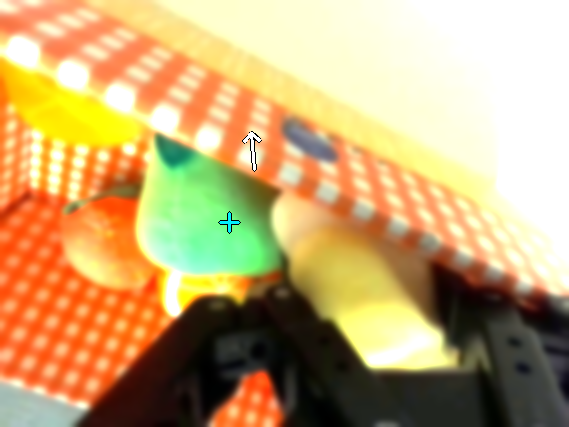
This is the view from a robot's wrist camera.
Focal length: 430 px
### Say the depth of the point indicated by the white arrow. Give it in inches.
That's 4.1 in.

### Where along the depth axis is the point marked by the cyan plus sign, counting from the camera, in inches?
It's 6.8 in away.

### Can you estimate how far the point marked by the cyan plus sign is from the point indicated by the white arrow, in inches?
2.9 in

